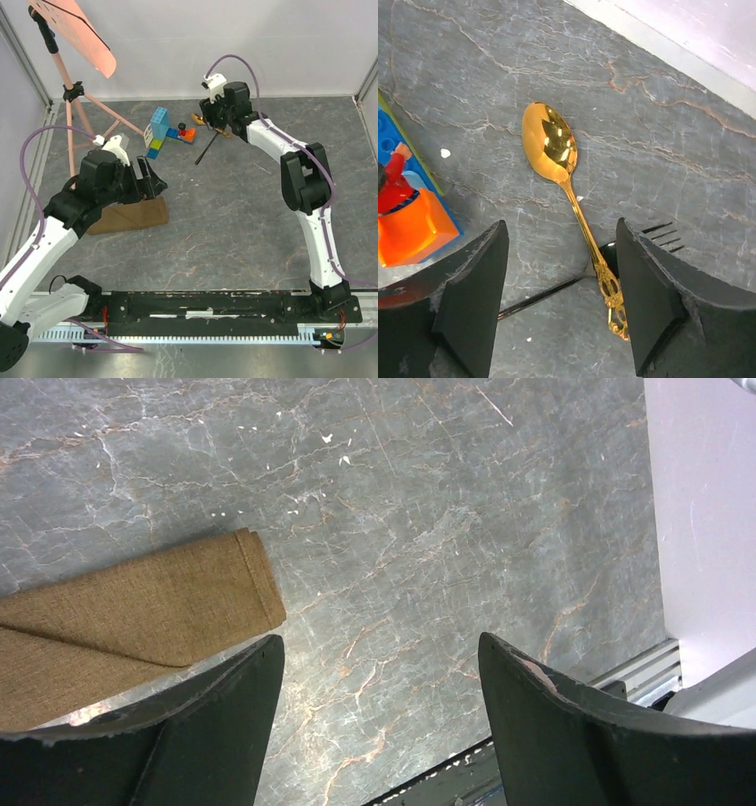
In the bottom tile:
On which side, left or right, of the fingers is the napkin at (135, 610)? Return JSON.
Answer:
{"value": "left"}
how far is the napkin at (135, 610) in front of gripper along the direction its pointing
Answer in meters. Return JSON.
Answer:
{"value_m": 0.076}
